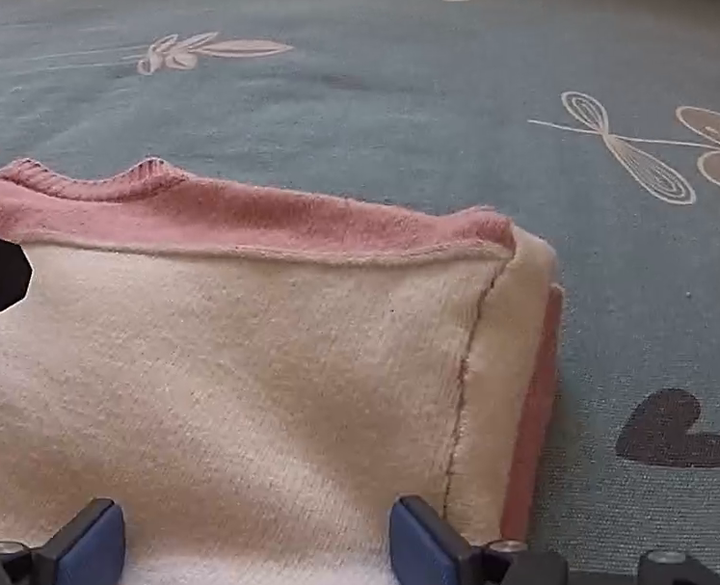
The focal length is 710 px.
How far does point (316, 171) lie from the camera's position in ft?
1.126

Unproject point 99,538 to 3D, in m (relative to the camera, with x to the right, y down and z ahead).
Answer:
(-0.044, 0.042, 0.111)

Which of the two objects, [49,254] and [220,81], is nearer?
[49,254]

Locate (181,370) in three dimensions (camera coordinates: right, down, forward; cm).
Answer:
(-4.7, 2.0, 18.4)

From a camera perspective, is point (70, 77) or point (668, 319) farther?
point (70, 77)

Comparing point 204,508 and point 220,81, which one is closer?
point 204,508

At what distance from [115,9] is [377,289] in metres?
0.544

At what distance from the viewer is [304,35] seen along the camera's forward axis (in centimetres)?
51.0

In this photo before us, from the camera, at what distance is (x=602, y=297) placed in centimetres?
26.7

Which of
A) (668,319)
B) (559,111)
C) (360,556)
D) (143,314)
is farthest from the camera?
(559,111)

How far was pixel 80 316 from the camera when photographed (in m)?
0.201

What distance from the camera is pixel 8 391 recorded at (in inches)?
6.80

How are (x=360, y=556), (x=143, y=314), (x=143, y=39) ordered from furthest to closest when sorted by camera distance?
1. (x=143, y=39)
2. (x=143, y=314)
3. (x=360, y=556)

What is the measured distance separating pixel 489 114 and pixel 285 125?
0.116m

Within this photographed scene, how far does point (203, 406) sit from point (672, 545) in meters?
0.136

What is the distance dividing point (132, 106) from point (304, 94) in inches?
4.25

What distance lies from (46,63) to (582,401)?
18.89 inches

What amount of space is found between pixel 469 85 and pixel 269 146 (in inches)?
5.68

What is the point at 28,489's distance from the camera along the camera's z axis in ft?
0.457

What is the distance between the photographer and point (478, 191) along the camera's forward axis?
0.327 m

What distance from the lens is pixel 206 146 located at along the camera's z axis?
0.370 m

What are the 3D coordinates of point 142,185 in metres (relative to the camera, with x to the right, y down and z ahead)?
(-0.082, -0.042, 0.263)

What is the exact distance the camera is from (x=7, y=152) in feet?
1.266
